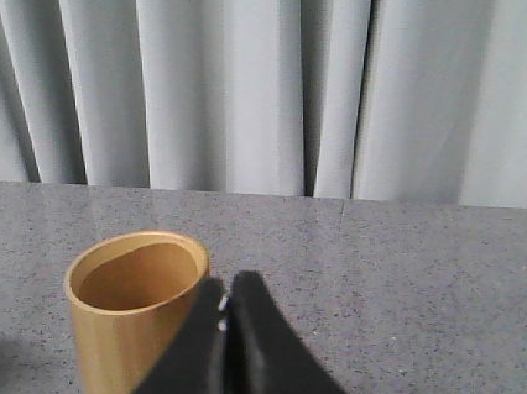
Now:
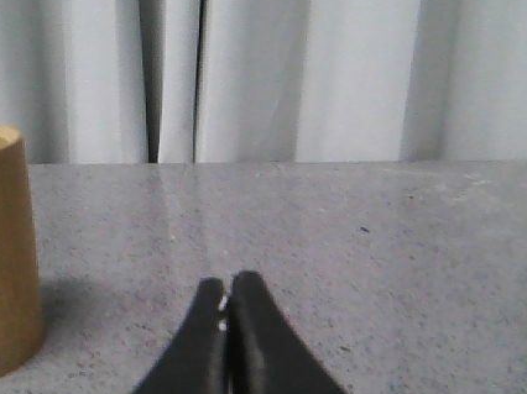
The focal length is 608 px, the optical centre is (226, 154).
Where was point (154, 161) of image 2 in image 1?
[308, 190]
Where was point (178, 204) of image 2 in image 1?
[338, 259]
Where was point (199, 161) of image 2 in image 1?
[356, 195]
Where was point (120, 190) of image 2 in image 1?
[278, 233]
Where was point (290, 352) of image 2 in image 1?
on the gripper
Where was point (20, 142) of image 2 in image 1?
[206, 271]
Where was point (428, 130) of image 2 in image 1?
out of view
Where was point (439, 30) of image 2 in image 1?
out of view
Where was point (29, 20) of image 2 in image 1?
[192, 50]
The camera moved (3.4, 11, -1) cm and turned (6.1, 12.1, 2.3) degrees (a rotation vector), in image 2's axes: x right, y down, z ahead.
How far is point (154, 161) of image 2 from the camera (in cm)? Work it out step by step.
Match in image 1: (308, 190)
Lens distortion: small
Without the rotation = (308, 190) rotated by (-6.1, -12.1, -2.3) degrees = (182, 255)
Shift in y = 255 - 161 = 94 px
Pixels from centre = 255 - 154 = 101 px
Depth = (focal length * move down - pixels from centre * move ahead) / shift = (608 * 11 - 101 * (-1)) / 94 = (6688 - (-101)) / 94 = 6789 / 94 = 72.2 cm
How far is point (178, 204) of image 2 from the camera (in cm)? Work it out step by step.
Match in image 1: (338, 259)
Lens distortion: small
Without the rotation = (338, 259) rotated by (-6.1, -12.1, -2.3) degrees = (215, 323)
Shift in y = 323 - 204 = 119 px
Pixels from centre = 323 - 154 = 169 px
Depth = (focal length * move down - pixels from centre * move ahead) / shift = (608 * 11 - 169 * (-1)) / 119 = (6688 - (-169)) / 119 = 6857 / 119 = 57.6 cm
